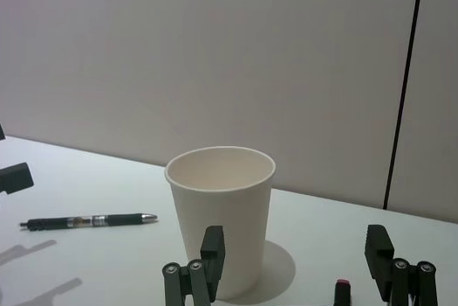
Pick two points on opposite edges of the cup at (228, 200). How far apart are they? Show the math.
Real size ≈ 13.1 cm
Edges: (214, 147), (252, 285)
Apparent size = √((252 − 214)² + (285 − 147)²) = 143 px
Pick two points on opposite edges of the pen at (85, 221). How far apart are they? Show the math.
Real size ≈ 15.1 cm
Edges: (20, 225), (156, 217)
Apparent size = √((156 − 20)² + (225 − 217)²) = 136 px
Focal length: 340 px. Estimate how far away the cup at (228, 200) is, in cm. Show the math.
Depth = focal length × real size ÷ apparent size = 340 × 13.1 ÷ 143 = 31.1 cm
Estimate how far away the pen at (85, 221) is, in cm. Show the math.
Depth = focal length × real size ÷ apparent size = 340 × 15.1 ÷ 136 = 37.8 cm
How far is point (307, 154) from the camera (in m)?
0.453
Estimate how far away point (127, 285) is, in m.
0.309
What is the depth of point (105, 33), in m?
0.492
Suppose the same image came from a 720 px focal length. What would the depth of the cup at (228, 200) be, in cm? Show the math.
Depth = focal length × real size ÷ apparent size = 720 × 13.1 ÷ 143 = 66.0 cm
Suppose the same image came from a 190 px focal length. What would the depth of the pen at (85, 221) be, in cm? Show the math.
Depth = focal length × real size ÷ apparent size = 190 × 15.1 ÷ 136 = 21.1 cm
